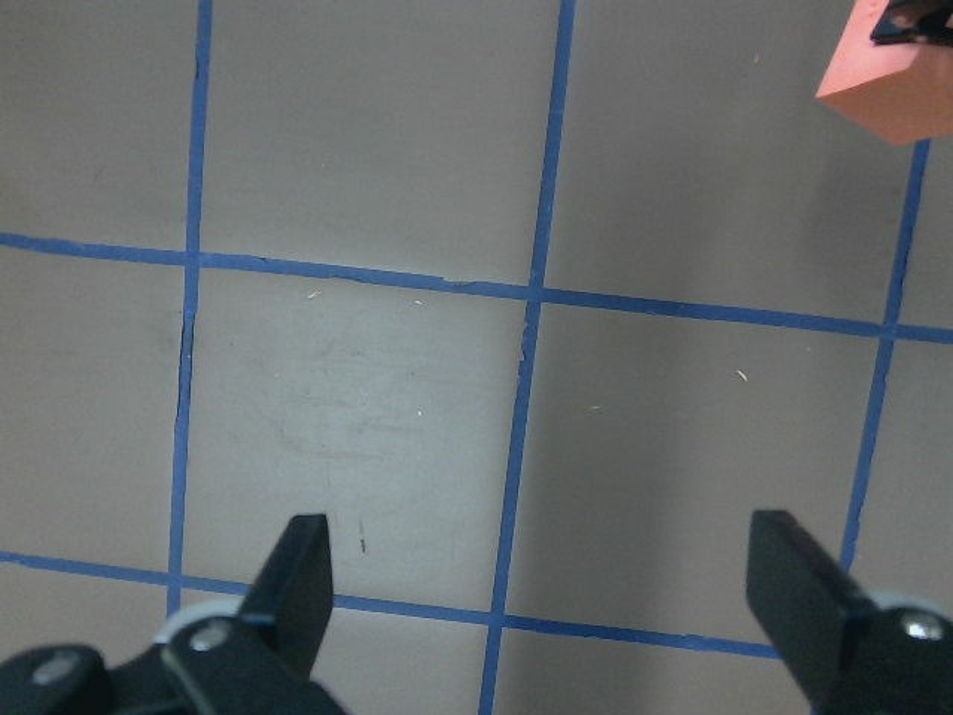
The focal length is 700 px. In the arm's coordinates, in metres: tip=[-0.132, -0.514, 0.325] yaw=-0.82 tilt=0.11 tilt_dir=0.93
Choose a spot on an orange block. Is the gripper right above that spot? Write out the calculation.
Orange block: at (891, 88)
Going straight down, the gripper lands at: (526, 363)
Offset right in the image ≈ 0.161 m
Offset up in the image ≈ 0.138 m
Image right, in the arm's axes = (cos(yaw), sin(yaw)) = (cos(-0.82), sin(-0.82)) = (0.682, -0.731)
Image up, in the arm's axes = (-sin(yaw), cos(yaw)) = (0.731, 0.682)
Move = offset right × image right + offset up × image up = 0.161 × (0.682, -0.731) + 0.138 × (0.731, 0.682) = (0.211, -0.024) m
New position = tip + move = (-0.132, -0.514) + (0.211, -0.024) = (0.079, -0.538) m
Length of the move = √(0.211² + (-0.024)²) = 0.212 m
Lined up (within 0.02 m)? 0.212 ≥ 0.02, so no
